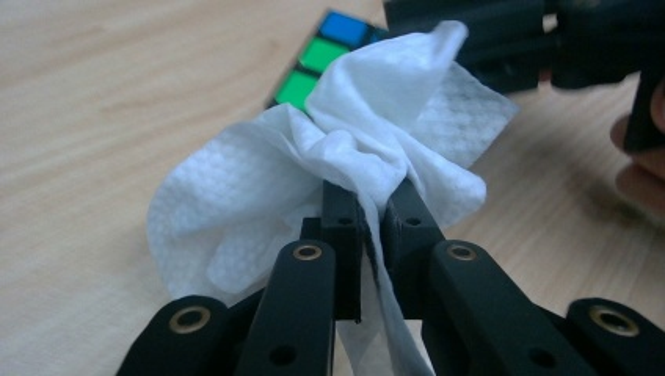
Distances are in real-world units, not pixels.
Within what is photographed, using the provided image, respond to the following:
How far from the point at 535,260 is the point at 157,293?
0.497 ft

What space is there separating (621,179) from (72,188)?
0.242m

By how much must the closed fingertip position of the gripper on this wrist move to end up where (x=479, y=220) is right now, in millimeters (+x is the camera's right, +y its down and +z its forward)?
(57, 7, 42)

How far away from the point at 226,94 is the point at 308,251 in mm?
128

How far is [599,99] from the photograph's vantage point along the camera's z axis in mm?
215

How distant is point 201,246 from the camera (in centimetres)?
10.7

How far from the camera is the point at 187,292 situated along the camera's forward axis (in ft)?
0.341

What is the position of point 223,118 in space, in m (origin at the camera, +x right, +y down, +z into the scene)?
(-0.053, -0.034, 0.165)

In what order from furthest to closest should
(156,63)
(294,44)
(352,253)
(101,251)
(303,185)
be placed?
(294,44) > (156,63) > (101,251) > (303,185) > (352,253)

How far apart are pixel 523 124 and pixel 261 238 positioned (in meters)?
0.165

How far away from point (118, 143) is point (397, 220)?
13.5cm

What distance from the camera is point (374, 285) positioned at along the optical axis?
0.263 ft

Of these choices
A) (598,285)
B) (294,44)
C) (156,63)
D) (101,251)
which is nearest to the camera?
(101,251)

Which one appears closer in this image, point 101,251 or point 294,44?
point 101,251

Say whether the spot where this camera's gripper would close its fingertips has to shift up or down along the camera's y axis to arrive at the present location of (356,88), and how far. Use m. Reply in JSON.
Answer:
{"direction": "up", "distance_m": 0.033}

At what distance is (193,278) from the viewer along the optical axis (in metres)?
0.106

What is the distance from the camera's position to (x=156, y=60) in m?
0.179

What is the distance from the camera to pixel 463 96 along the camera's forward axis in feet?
0.281

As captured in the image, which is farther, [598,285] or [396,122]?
[598,285]

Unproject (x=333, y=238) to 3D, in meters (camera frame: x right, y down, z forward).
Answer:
(0.000, 0.011, 0.076)

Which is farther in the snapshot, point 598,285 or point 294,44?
point 294,44

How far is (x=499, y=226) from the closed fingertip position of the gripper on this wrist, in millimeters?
79

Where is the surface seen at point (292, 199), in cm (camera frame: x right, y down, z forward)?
(-1.2, 0.3, 10.0)

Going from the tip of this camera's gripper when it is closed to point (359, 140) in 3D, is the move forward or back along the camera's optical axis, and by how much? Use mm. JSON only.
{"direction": "back", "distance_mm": 27}

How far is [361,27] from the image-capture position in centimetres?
11.7

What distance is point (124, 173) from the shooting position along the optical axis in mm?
143
